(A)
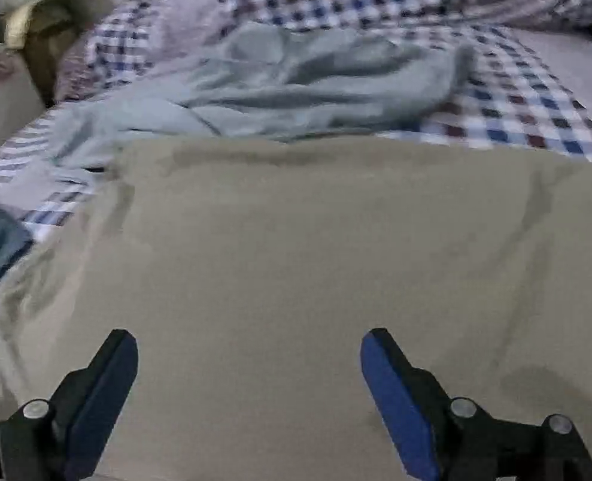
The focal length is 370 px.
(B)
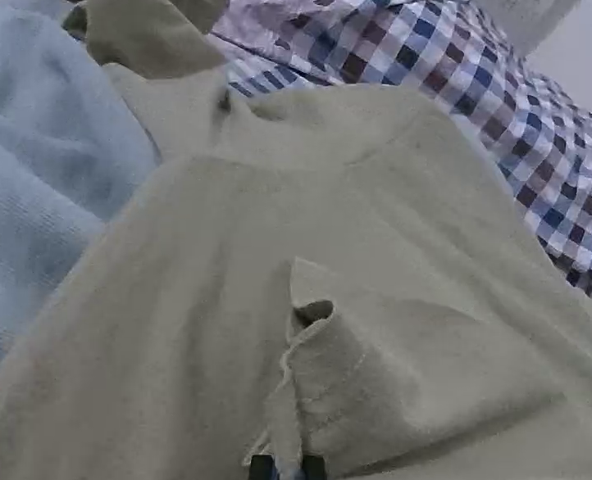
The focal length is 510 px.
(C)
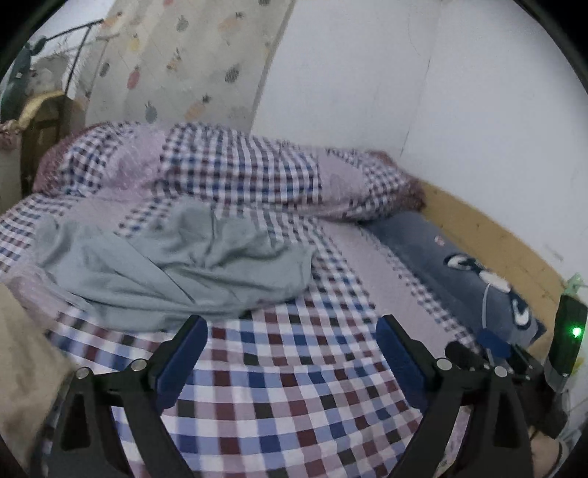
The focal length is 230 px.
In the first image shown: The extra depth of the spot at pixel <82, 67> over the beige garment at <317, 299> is 65.4 centimeters.
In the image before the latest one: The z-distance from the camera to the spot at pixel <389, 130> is 24.7 centimeters.
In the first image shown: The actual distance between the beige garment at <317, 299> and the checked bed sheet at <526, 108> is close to 37.8 centimeters.
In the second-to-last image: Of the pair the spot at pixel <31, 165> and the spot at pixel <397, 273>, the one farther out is the spot at pixel <397, 273>.
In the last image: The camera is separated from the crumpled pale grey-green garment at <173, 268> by 38.3 centimeters.
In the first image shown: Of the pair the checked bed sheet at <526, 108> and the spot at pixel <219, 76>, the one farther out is the spot at pixel <219, 76>.
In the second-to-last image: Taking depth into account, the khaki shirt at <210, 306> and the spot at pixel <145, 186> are 4.3 centimeters apart.
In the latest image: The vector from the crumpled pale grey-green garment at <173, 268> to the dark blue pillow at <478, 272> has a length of 96.9 centimeters.
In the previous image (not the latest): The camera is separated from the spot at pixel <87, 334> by 10.2 centimeters.
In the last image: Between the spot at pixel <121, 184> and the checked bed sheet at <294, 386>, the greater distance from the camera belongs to the spot at pixel <121, 184>.
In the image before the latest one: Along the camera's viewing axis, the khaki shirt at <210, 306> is 12.9 centimeters out.
